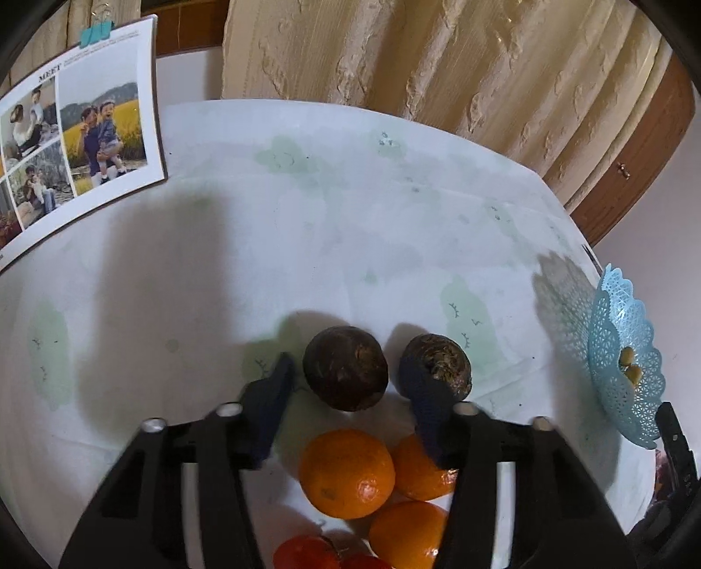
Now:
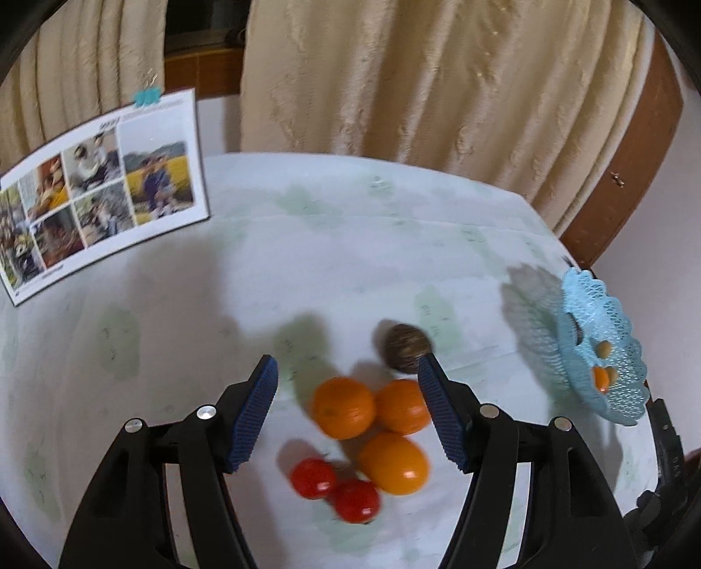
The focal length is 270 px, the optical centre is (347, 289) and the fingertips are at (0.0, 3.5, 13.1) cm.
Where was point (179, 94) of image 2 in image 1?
[135, 25]
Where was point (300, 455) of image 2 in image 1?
[290, 531]
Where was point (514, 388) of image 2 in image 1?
[549, 410]
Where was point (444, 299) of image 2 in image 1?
[475, 295]
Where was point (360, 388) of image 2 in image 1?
[372, 442]
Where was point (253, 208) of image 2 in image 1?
[225, 164]
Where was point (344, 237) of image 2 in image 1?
[347, 205]
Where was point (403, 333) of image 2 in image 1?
[434, 351]
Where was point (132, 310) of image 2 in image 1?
[66, 312]
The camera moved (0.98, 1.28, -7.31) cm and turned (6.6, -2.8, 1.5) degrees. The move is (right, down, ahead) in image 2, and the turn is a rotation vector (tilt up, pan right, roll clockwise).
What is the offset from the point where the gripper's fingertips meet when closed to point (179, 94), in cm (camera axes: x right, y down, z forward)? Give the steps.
Same point in image 1: (135, 25)
Lens distortion: too large to triangulate
Depth: about 16.5 cm
Right of the camera: about -15.7 cm
Down from the camera: about -18.2 cm
Offset = (right, down, depth) - fingertips = (-15.7, -18.2, 16.5) - (0.0, 3.5, 13.1) = (-15.7, -21.7, 3.4) cm
If I closed now, would that point be between the fingertips? no
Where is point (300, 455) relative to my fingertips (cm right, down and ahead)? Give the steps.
Same point in image 1: (290, 531)
Lens distortion: too large to triangulate
Depth: about 14.5 cm
Right of the camera: about -3.0 cm
Down from the camera: about 10.5 cm
Offset = (right, down, depth) - fingertips = (-3.0, 10.5, 14.5) - (0.0, 3.5, 13.1) = (-3.0, 7.0, 1.4) cm
If I closed now, would that point be between the fingertips? no
